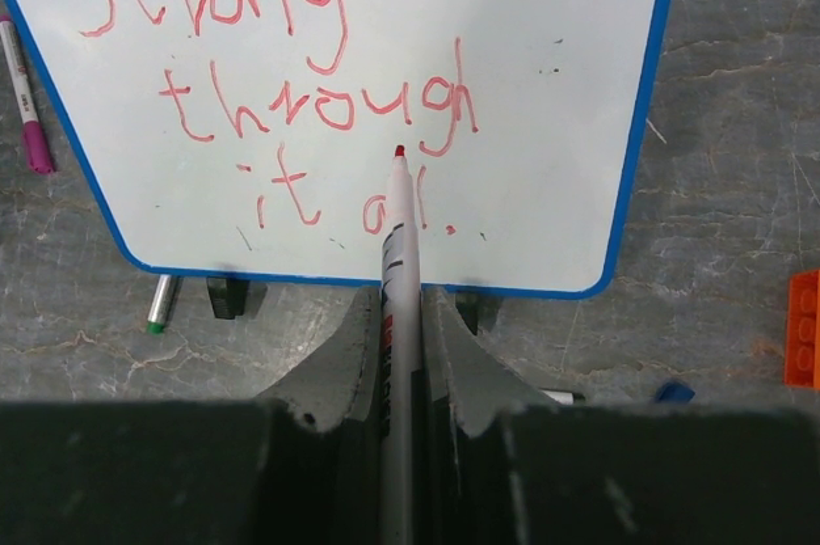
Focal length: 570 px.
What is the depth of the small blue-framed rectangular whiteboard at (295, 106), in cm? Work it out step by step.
True size ≈ 29.7 cm
Endpoints: (55, 106), (647, 106)
Apparent size = 647 - 55 = 592 px
Distance from the camera = focal length * true size / apparent size = 570 * 29.7 / 592 = 28.6 cm
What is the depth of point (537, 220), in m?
0.295
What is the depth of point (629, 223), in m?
0.348
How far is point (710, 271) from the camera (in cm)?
33.6
